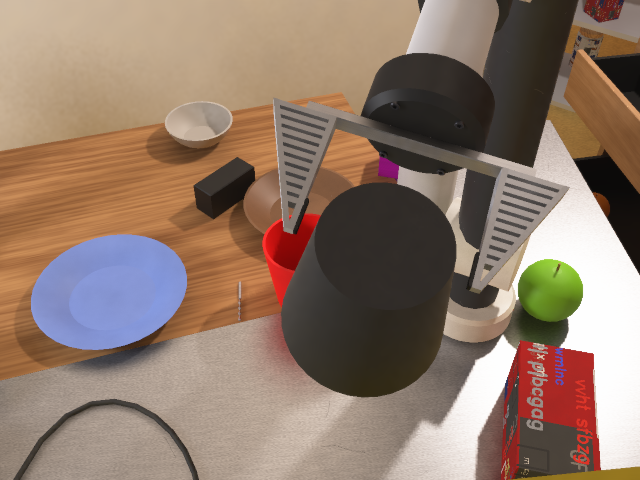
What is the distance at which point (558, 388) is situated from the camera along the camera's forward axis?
62.6cm

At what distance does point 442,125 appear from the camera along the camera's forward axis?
1.203 ft

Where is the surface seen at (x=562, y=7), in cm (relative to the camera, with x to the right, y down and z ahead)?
(16.4, -15.7, 48.1)

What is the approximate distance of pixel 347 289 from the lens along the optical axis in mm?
292

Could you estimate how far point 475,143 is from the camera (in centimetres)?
37.1

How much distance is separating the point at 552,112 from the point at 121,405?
1946 mm

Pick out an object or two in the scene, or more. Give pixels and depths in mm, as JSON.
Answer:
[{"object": "bowl", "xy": [199, 123], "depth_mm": 1010}, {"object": "block", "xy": [224, 187], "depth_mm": 863}]

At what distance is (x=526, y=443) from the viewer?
58.8cm

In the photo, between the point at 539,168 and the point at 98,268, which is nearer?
the point at 98,268

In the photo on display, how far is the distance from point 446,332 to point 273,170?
31.4 centimetres

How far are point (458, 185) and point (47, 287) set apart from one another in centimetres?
51.7

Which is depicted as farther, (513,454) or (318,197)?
(318,197)

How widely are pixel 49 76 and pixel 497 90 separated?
0.990 m

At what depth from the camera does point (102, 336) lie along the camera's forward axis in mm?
737

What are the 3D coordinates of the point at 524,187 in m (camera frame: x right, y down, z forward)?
(0.105, -0.027, 0.366)

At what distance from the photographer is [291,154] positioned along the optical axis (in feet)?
1.209

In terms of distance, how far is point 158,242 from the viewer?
0.823m

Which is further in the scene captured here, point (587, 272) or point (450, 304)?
point (587, 272)
